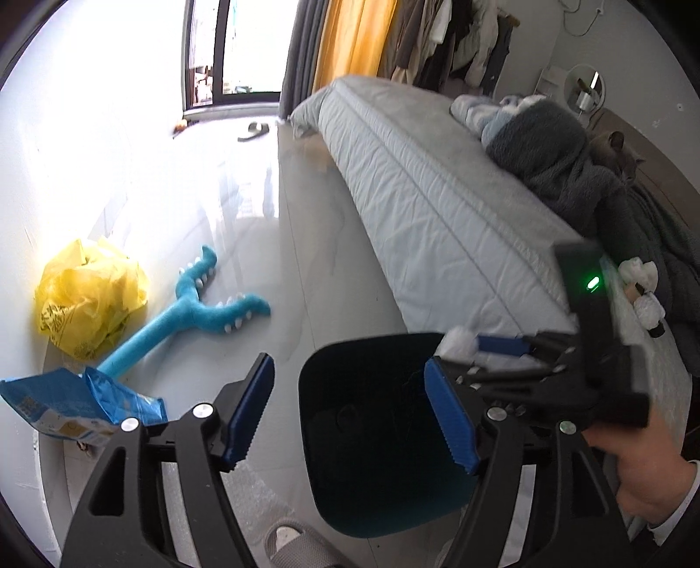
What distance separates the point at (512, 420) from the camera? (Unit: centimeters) It's about 6.5 centimeters away.
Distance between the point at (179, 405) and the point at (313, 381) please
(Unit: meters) Straight line: 0.379 meters.
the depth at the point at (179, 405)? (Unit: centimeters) About 44.0 centimeters from the camera.
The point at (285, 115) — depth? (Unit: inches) I'd say 57.2 inches.
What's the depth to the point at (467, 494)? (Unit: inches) I'd say 8.6 inches.
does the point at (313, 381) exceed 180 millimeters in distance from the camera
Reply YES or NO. YES
